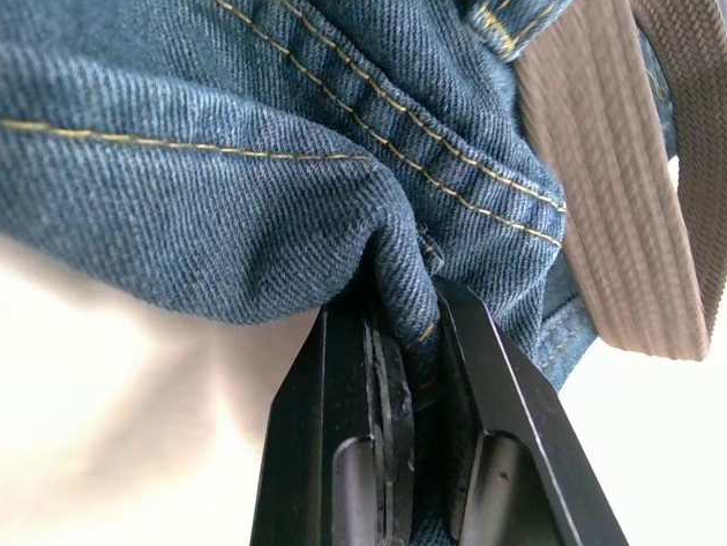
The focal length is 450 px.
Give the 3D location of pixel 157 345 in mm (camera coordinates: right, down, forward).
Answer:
(-43, 15, 91)

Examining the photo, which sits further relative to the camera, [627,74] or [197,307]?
[627,74]

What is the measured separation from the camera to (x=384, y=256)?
2.81 inches

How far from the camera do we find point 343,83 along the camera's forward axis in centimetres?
8.1

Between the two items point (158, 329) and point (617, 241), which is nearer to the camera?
point (158, 329)

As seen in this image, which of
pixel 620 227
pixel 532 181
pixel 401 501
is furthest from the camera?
pixel 620 227

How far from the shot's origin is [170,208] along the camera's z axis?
0.063 meters

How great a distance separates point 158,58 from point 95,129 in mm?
21

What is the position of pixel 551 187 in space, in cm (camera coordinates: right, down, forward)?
(3.9, -1.8, 9.3)

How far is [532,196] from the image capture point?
0.089 m

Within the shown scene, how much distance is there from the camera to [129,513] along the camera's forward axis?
92mm

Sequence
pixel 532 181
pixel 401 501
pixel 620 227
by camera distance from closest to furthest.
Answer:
pixel 401 501 < pixel 532 181 < pixel 620 227

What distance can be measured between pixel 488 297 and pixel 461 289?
0.048ft

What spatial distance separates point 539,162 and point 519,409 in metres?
0.056

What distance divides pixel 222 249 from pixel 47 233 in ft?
0.076

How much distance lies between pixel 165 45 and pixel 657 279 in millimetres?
145

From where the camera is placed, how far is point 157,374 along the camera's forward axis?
9.2 centimetres

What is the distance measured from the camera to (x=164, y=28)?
0.072 meters

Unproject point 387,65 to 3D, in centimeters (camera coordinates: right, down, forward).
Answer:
(0.4, -3.8, 7.9)

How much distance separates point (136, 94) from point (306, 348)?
42 mm

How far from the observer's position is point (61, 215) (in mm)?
57

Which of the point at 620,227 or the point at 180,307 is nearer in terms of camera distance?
the point at 180,307

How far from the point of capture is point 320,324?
6.8cm
